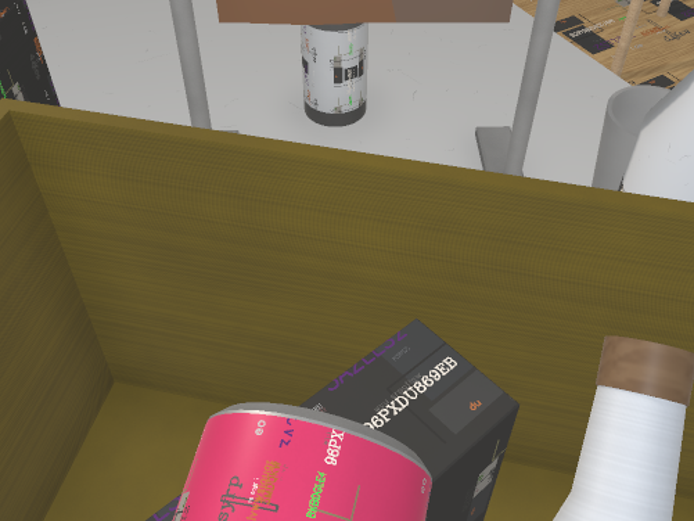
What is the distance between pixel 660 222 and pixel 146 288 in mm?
261

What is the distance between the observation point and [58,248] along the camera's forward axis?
40.5 centimetres

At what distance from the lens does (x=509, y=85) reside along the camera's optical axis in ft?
2.400

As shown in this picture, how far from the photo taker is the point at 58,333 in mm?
421

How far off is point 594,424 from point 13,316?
0.894 ft

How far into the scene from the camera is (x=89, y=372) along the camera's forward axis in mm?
465

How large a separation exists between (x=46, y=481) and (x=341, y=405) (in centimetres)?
22.4

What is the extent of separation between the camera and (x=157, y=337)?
17.80 inches

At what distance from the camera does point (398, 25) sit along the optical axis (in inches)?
31.58

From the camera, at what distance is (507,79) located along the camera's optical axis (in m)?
0.738

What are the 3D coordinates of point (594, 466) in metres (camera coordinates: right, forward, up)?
(0.080, 0.250, -0.067)

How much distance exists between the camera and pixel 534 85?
0.536 meters

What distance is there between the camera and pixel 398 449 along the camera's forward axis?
22.1 centimetres

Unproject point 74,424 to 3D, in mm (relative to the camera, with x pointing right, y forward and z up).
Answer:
(-161, 457, -97)

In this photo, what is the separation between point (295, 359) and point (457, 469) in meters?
0.161

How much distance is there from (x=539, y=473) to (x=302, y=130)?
363 mm

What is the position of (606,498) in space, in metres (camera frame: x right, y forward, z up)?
(0.082, 0.244, -0.075)

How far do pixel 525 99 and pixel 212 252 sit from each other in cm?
27.7
